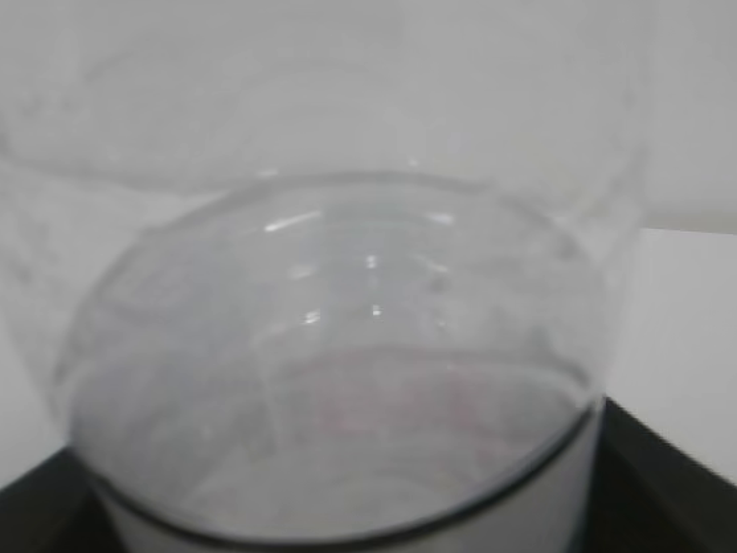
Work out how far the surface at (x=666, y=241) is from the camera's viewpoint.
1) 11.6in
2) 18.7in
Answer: 1
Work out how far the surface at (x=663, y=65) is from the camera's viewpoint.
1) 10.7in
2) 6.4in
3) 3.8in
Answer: 1
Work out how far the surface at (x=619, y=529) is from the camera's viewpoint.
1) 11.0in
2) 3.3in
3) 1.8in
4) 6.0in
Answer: 2
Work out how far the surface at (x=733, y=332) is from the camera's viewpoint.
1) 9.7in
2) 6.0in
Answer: 1
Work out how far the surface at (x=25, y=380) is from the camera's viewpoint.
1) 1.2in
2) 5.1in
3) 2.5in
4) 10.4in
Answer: 4
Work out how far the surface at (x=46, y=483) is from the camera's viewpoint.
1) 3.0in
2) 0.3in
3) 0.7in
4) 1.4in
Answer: 1
